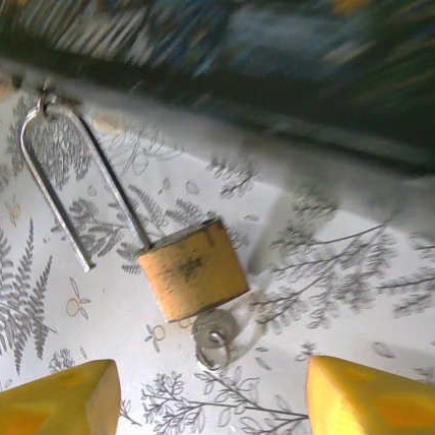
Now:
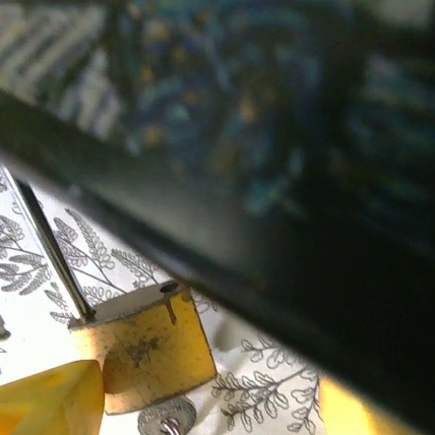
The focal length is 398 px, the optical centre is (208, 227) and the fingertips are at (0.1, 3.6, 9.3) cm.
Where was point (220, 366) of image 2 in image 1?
[253, 286]
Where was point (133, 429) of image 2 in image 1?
[189, 338]
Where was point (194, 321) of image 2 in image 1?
[226, 244]
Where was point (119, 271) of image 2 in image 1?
[171, 227]
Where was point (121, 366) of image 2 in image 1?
[175, 281]
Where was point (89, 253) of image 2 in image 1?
[148, 216]
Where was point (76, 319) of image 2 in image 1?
[141, 249]
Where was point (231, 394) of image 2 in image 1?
[263, 307]
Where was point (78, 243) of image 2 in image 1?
[139, 210]
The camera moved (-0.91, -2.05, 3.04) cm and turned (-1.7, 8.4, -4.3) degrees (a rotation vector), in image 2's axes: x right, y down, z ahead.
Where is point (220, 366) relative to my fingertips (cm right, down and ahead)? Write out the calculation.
In image 1: (253, 286)
Lens distortion: small
Corrected for the turn = (253, 286) rotated by (1.7, -8.4, 4.3) degrees = (190, 275)
Disparity in y = 275 - 366 = -91 px
Pixels from centre = 275 - 227 = 48 px
Depth = (focal length * move down - pixels from centre * move ahead) / disparity = (398 * (-2.05) - 48 * 3.04) / (-91) = (-815.9 - 145.92) / (-91) = -961.82 / (-91) = 10.6 cm
Right of the camera = (x - centre x) * depth / focal length = (220 - 208) * 10.6 / 398 = 0.3 cm
Down from the camera = (y - centre y) * depth / focal length = (366 - 227) * 10.6 / 398 = 3.7 cm
From the fingertips = (right, down, depth) - fingertips = (0.3, 3.7, 10.6) - (0.1, 3.6, 9.3) = (0.2, 0.1, 1.3) cm
Would the fingertips close on that exact spot? maybe
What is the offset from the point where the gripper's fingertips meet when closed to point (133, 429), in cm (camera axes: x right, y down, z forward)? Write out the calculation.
In image 1: (189, 338)
Lens distortion: small
Corrected for the turn = (189, 338) rotated by (1.7, -8.4, 4.3) degrees = (122, 323)
Disparity in y = 323 - 429 = -106 px
Pixels from centre = 323 - 227 = 96 px
Depth = (focal length * move down - pixels from centre * move ahead) / disparity = (398 * (-2.05) - 96 * 3.04) / (-106) = (-815.9 - 291.84) / (-106) = -1107.74 / (-106) = 10.5 cm
Right of the camera = (x - centre x) * depth / focal length = (133 - 208) * 10.5 / 398 = -2.0 cm
Down from the camera = (y - centre y) * depth / focal length = (429 - 227) * 10.5 / 398 = 5.3 cm
From the fingertips = (right, down, depth) - fingertips = (-2.0, 5.3, 10.5) - (0.1, 3.6, 9.3) = (-2.1, 1.7, 1.2) cm
Would the fingertips close on that exact spot? no
